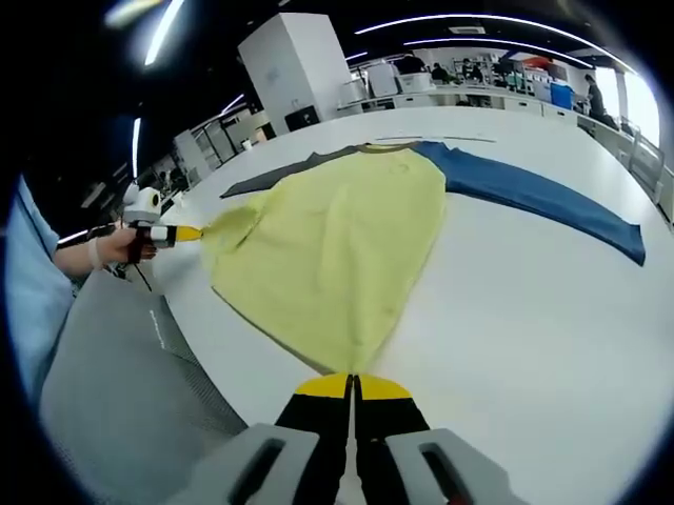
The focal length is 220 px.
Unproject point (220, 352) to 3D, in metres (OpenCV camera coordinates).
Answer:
(-0.123, 0.081, 0.178)

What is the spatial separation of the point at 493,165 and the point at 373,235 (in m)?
0.230

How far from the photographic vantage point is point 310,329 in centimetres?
16.6

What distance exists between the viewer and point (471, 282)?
0.497 feet

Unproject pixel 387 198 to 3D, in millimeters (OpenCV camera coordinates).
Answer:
(47, -87, 260)

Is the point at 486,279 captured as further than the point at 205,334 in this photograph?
No

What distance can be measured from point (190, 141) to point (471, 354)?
6.388 m

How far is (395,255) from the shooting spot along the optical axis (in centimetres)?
19.1

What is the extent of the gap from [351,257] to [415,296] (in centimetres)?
7.2

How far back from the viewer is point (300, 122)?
2266 millimetres

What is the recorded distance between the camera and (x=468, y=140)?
0.356 meters

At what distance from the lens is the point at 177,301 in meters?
0.270

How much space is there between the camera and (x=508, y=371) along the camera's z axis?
3.87 inches

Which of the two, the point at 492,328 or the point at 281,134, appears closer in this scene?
the point at 492,328

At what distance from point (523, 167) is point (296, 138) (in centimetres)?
98.6

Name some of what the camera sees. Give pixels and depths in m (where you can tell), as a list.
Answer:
- yellow T-shirt [337,237]: 0.232 m
- white table [527,337]: 0.106 m
- grey mat [116,368]

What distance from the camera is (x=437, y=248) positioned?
0.185 m

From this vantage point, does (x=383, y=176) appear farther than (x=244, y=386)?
Yes
